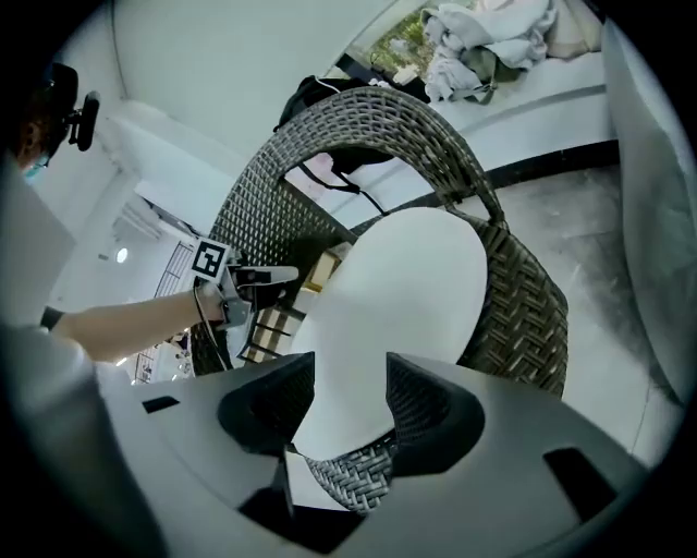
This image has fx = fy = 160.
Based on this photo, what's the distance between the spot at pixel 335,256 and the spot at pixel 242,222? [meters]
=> ~0.825 m
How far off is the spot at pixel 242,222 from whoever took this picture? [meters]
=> ~0.317 m
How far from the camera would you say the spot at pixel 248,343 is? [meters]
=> ~0.814 m
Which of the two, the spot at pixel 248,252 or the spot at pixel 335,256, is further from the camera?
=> The spot at pixel 335,256
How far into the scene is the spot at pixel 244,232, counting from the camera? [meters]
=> ~0.324 m
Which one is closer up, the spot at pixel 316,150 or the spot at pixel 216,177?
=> The spot at pixel 316,150
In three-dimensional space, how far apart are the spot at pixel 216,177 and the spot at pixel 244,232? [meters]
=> ~1.145 m
